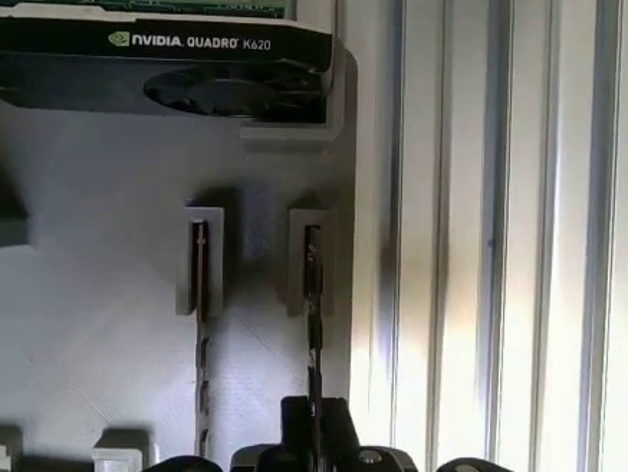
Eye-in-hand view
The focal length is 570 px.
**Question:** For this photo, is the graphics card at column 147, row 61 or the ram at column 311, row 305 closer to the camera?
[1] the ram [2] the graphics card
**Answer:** [2]

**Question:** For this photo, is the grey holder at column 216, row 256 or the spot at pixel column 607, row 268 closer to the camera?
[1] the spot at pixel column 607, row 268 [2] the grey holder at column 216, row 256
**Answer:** [2]

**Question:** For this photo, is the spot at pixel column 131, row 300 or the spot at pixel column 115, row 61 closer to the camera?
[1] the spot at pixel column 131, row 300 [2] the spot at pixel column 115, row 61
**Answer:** [2]

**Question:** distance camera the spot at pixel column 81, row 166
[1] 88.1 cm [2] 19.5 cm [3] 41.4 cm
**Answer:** [2]

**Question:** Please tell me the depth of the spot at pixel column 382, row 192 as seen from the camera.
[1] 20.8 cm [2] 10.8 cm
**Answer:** [1]

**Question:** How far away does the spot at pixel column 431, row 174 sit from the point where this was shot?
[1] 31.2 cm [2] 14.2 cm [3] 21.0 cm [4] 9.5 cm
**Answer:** [3]

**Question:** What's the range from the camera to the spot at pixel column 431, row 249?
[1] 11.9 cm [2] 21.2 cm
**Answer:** [2]

